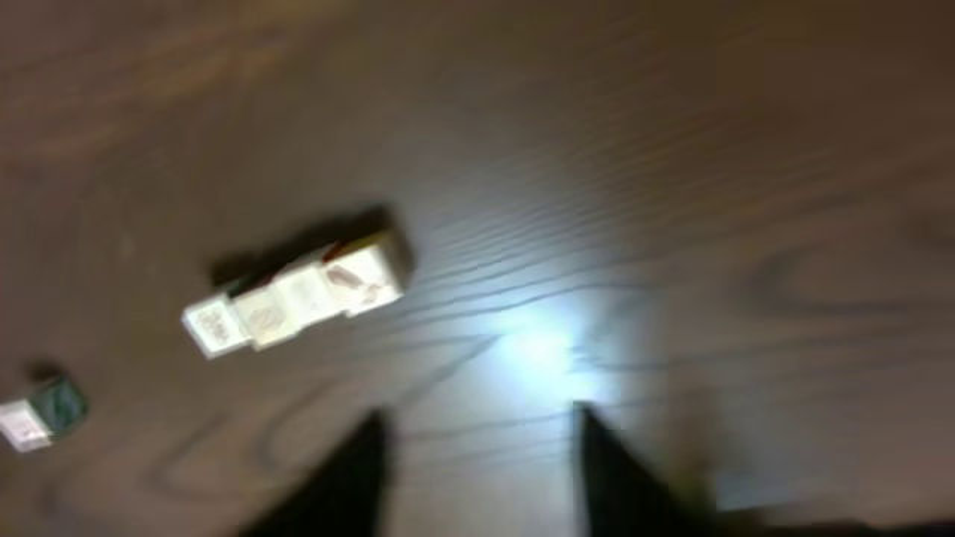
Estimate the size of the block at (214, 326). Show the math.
Physical size: about 3.0 cm
Endpoints: (201, 303), (229, 351)
Apparent size = sqrt((229 - 201)^2 + (351 - 303)^2) = 56 px
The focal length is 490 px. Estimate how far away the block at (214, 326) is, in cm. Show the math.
Distance from the camera = focal length * physical size / apparent size = 490 * 3.0 / 56 = 26.2 cm
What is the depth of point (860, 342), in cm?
25.1
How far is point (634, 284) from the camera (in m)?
0.255
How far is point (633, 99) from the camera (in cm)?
22.3
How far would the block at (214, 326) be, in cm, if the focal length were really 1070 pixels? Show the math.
Distance from the camera = focal length * physical size / apparent size = 1070 * 3.0 / 56 = 57.3 cm
